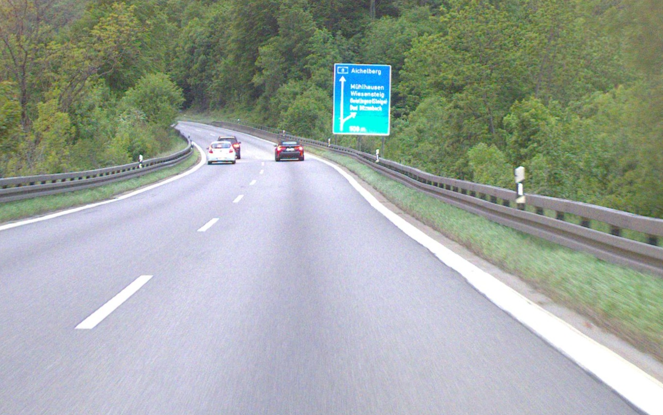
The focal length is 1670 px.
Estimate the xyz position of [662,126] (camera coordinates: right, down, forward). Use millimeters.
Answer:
(8778, -2122, 44433)

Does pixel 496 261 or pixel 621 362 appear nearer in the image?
pixel 621 362

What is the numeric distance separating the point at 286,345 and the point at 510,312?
11.3 feet

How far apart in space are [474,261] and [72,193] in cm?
2484

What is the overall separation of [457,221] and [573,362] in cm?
2001

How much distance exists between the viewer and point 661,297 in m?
14.0

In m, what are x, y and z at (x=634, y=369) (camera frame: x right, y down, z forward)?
(2.13, 1.13, 11.80)

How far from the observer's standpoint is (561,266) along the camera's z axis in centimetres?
1886

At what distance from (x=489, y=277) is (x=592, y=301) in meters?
3.74

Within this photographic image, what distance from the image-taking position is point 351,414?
960 centimetres

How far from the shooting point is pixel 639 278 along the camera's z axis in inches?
602

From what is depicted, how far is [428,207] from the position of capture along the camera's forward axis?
1553 inches

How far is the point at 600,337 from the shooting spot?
45.5ft

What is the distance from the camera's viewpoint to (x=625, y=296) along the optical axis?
48.3 ft

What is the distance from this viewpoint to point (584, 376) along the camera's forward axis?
1149 cm

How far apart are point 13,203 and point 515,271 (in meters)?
19.4

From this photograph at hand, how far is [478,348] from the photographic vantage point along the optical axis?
1290cm

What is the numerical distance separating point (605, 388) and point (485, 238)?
50.1 feet

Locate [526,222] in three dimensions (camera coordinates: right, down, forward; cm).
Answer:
(300, 23, 2574)
